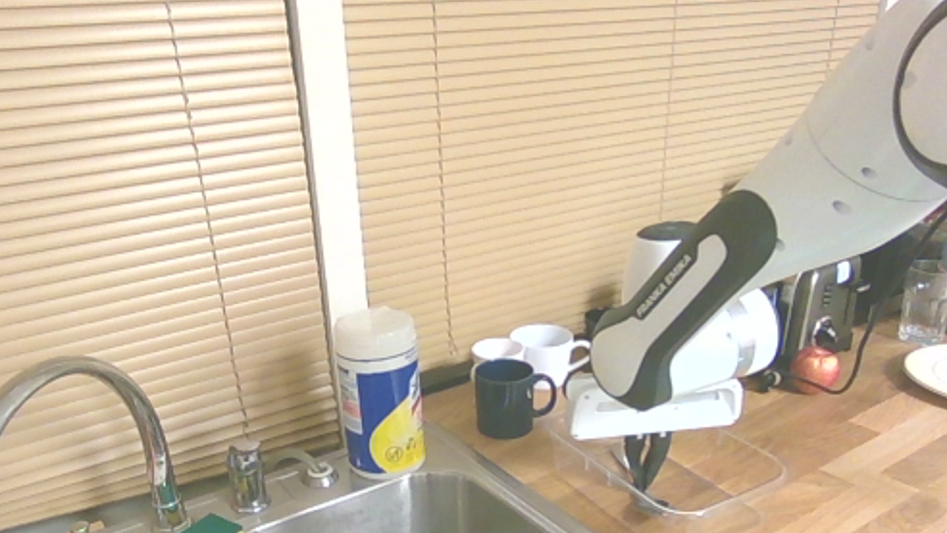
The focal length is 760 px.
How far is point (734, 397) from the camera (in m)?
0.854
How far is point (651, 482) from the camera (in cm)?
93.6
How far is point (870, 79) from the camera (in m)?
0.457
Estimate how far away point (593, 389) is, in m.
0.851
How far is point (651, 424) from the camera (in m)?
0.878
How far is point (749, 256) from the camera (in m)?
0.546
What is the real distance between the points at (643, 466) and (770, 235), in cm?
44.2
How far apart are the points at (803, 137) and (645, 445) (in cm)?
45.9
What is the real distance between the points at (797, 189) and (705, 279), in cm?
9.1
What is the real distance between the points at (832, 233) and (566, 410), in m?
0.404
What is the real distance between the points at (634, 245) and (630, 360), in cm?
16.0
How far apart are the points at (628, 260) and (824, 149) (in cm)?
29.0
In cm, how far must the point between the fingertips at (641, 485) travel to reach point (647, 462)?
3.9
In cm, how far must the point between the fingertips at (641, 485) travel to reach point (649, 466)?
4.1
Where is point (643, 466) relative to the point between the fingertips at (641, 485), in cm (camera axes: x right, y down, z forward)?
-0.8, -2.8, -3.2
